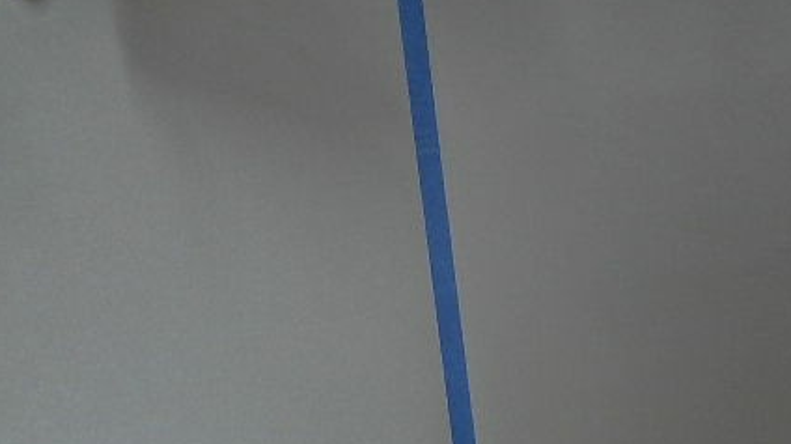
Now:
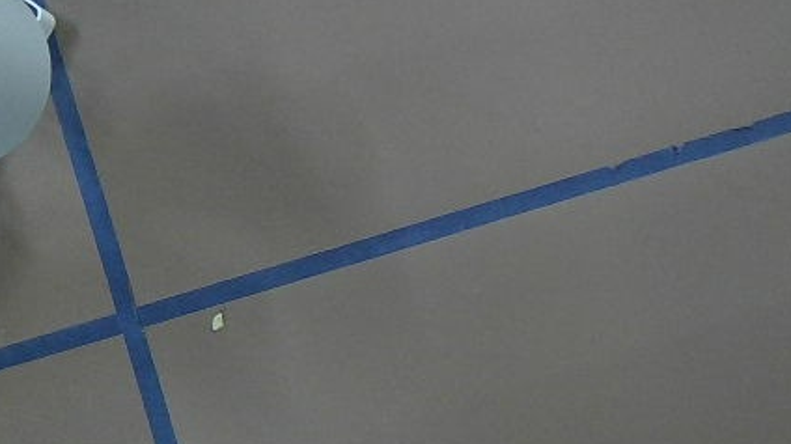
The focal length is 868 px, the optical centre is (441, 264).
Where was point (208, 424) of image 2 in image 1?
[467, 53]
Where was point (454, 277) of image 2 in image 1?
out of view
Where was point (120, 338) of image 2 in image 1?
out of view
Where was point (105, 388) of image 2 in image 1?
out of view
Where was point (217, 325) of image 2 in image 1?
out of view
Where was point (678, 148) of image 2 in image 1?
out of view
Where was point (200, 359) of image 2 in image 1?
out of view
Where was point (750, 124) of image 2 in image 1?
out of view
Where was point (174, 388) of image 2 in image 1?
[436, 5]
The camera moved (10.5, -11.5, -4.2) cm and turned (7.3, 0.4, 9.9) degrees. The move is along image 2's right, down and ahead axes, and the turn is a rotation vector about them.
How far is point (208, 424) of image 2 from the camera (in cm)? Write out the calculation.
Match in image 1: (467, 53)
Lens distortion: small
With the camera's turn undone = (467, 53) rotated by (-7.3, -0.4, -9.9) degrees = (434, 166)
Parallax in y = 166 - 424 = -258 px
Pixels from centre = 166 - 264 = -98 px
Depth = (focal length * move down - pixels from centre * move ahead) / parallax = (868 * (-11.5) - (-98) * (-4.2)) / (-258) = (-9982 - 411.6) / (-258) = -10393.6 / (-258) = 40.3 cm
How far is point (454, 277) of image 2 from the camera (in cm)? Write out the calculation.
Match in image 1: out of view, so can't triangulate
Estimated depth ≈ 40.4 cm
